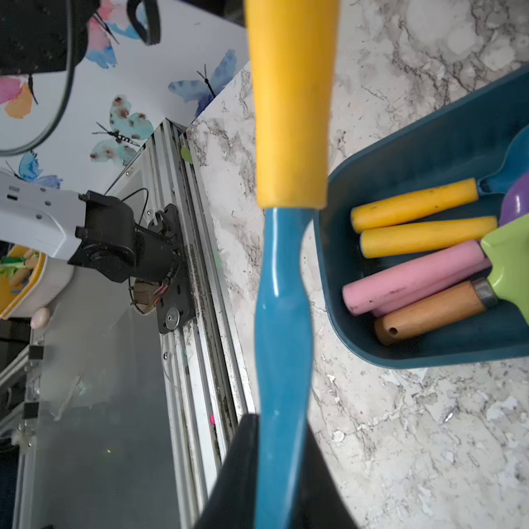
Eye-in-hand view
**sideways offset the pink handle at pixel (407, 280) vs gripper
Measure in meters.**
Right: 0.107 m

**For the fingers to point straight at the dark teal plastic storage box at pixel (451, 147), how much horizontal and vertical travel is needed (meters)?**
Right: 0.154 m / up: 0.058 m

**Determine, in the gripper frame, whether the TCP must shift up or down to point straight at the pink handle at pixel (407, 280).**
Down

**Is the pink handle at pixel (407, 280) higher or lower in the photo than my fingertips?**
Higher

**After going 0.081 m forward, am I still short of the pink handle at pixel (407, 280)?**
Yes

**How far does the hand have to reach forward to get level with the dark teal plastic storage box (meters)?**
Approximately 0.199 m

